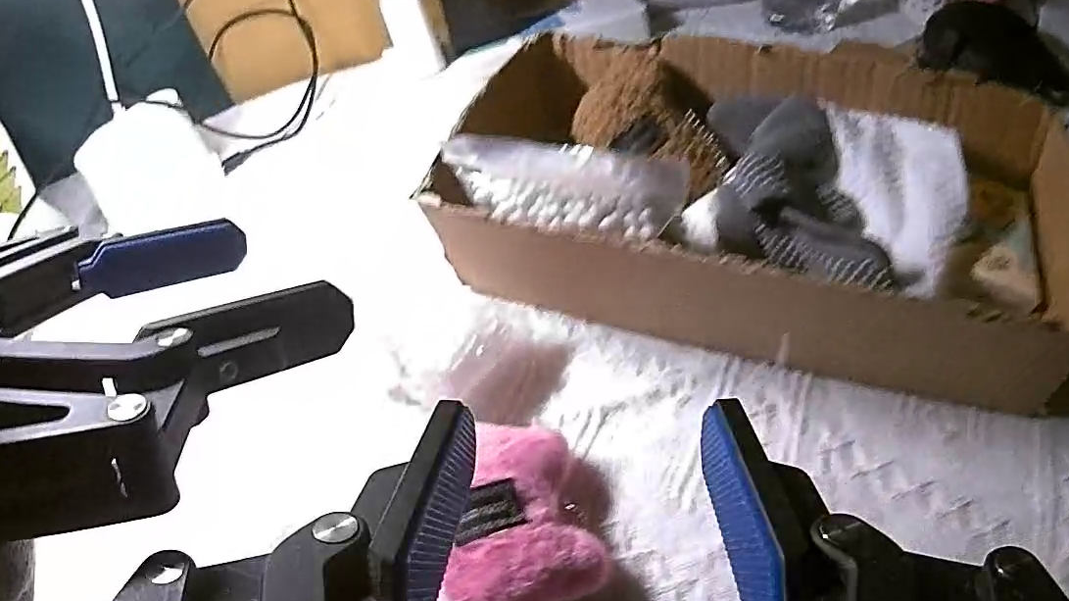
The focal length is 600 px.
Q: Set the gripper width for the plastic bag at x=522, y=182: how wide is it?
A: 3 centimeters.
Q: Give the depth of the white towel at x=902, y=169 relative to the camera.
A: 23 centimeters.
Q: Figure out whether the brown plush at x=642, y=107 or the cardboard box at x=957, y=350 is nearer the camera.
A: The cardboard box.
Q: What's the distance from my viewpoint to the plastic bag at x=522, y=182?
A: 21 centimeters.
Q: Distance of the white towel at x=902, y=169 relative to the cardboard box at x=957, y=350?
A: 9 centimeters.
